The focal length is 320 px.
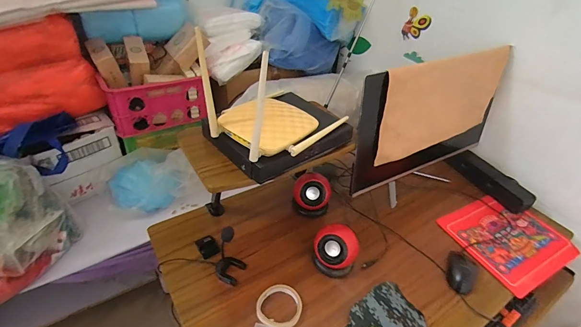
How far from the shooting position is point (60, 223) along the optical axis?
34.83 inches

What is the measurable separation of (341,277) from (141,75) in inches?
33.09

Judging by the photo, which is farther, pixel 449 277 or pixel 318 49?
pixel 318 49

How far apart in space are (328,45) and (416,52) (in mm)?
335

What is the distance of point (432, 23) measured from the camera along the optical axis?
1.085m

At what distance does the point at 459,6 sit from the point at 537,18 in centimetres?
23.4

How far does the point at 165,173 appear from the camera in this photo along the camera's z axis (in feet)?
3.302

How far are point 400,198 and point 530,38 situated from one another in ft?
1.829

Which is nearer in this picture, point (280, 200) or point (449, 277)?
point (449, 277)

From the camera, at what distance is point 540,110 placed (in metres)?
0.899

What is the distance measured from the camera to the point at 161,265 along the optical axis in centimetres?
71.8

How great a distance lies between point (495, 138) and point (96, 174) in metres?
1.298

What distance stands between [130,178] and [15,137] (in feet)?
1.012

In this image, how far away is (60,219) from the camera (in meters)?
0.885

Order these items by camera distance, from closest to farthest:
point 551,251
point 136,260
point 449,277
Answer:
point 449,277 < point 551,251 < point 136,260

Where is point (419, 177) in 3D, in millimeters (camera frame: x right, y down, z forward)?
(443, 49, 1089)

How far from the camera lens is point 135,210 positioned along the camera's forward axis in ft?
3.279

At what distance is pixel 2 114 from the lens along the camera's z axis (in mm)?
861

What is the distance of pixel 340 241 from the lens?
695 millimetres

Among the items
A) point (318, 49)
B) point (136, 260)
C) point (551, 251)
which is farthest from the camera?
point (318, 49)

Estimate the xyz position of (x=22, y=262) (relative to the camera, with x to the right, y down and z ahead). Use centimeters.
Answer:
(-66.2, 24.3, 78.4)

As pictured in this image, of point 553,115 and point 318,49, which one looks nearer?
point 553,115

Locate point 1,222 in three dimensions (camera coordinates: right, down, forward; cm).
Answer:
(-69.8, 14.2, 76.6)
